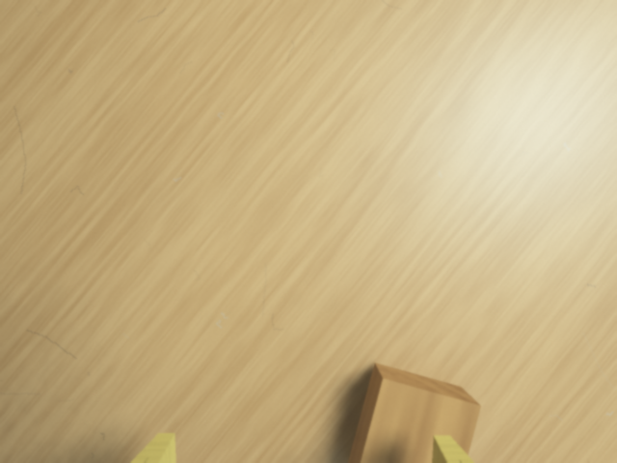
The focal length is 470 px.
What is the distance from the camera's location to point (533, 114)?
0.142 meters

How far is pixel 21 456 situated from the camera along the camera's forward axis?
0.140 meters

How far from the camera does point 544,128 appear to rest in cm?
14.2

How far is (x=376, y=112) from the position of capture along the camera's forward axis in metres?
0.142

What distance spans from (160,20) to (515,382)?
0.153 m

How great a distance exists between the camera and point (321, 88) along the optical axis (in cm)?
14.3

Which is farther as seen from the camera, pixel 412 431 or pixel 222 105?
pixel 222 105

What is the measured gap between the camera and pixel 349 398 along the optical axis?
0.459 feet

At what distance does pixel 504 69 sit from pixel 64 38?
0.135 meters

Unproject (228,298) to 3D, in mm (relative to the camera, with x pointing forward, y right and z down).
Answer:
(141, -24, 20)

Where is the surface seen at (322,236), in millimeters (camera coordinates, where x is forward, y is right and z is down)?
(141, 4, 2)

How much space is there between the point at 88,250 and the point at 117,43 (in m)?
0.064

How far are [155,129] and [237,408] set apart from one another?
0.088 m

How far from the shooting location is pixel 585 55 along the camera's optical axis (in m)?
0.142

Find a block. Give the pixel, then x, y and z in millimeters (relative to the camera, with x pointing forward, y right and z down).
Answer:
(411, 418), at (123, 27, 49)

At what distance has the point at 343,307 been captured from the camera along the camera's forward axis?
14.1 centimetres
